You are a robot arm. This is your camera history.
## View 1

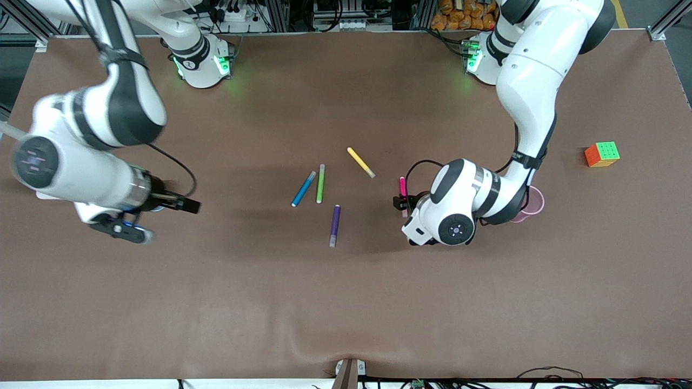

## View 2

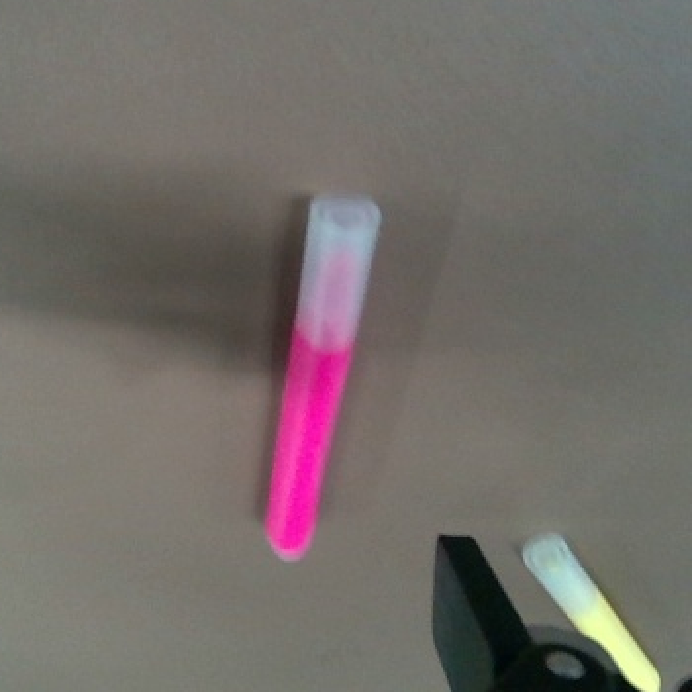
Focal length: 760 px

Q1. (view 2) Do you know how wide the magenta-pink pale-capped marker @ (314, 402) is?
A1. 1.7cm

